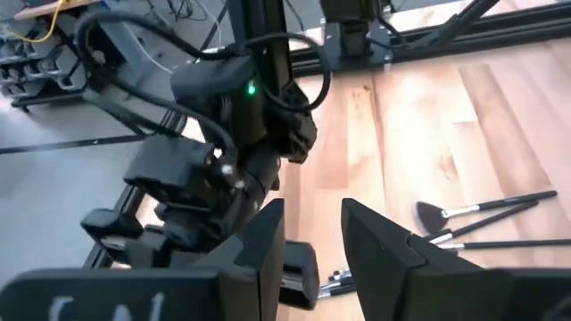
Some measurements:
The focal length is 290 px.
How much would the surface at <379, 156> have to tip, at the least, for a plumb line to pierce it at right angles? Roughly 0°
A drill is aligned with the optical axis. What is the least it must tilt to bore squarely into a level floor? Roughly 42°
